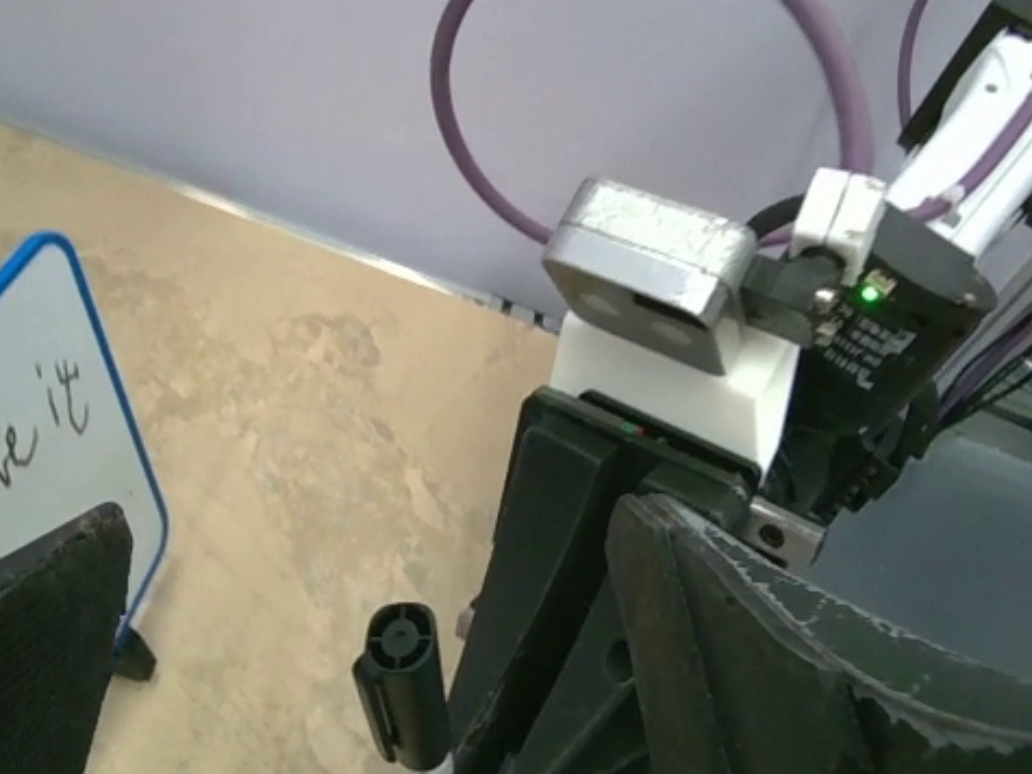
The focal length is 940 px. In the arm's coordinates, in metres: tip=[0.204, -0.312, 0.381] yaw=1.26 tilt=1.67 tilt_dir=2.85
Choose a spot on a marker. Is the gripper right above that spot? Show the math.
Marker: at (400, 664)
Where the gripper would land: below the picture
Offset right in the picture ≈ 0.005 m
Offset up in the picture ≈ -0.019 m, ignoring height (the point only appears above the landing spot because of the viewpoint)
Picture right, in the arm's axes = (cos(yaw), sin(yaw)) = (cos(1.26), sin(1.26)) = (0.306, 0.952)
Picture up, in the arm's axes = (-sin(yaw), cos(yaw)) = (-0.952, 0.306)
Move = offset right × picture right + offset up × picture up = 0.005 × (0.306, 0.952) + (-0.019) × (-0.952, 0.306) = (0.020, -0.001) m
Goal = tip + move = (0.204, -0.312) + (0.020, -0.001) = (0.224, -0.313) m
Length of the move = √(0.020² + (-0.001)²) = 0.02002 m
Lined up (within 0.02 m)? 0.02002 ≥ 0.02, so no
